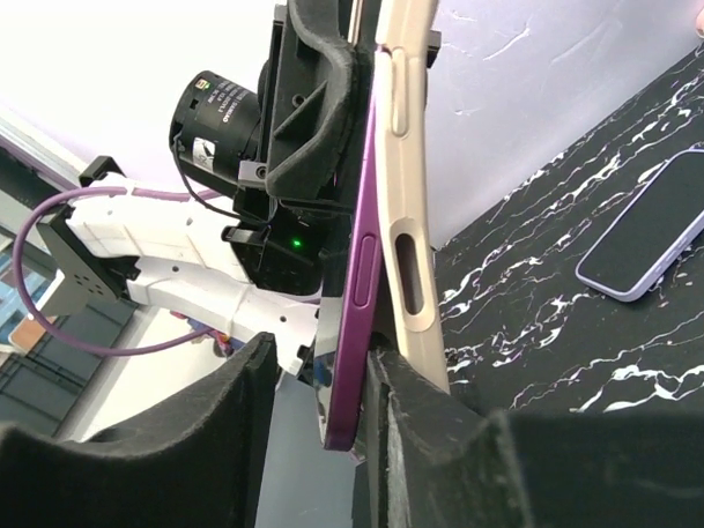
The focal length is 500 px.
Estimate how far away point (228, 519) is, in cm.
8.3
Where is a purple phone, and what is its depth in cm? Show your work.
Location: (350, 283)
Opposite edges: (325, 447), (374, 134)
Size in the image = √((374 − 325)² + (447 − 134)²) = 317 px
Actual size ≈ 7.9 cm
Depth = focal length × actual size ÷ size in the image = 500 × 7.9 ÷ 317 = 12.5 cm
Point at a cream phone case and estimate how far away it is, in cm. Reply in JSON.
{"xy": [401, 31], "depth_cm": 10.9}
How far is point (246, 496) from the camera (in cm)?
10.0
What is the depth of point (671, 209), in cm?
42.7
